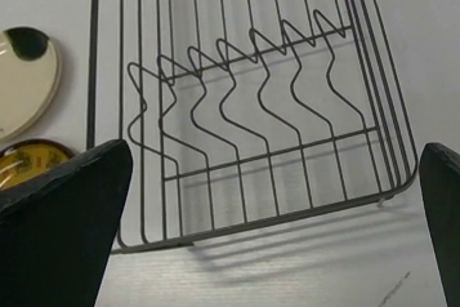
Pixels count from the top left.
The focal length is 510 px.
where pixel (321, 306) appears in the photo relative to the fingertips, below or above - below
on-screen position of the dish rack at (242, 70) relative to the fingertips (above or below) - above
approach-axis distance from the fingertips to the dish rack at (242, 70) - 28 cm
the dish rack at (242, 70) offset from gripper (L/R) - left: 5 cm
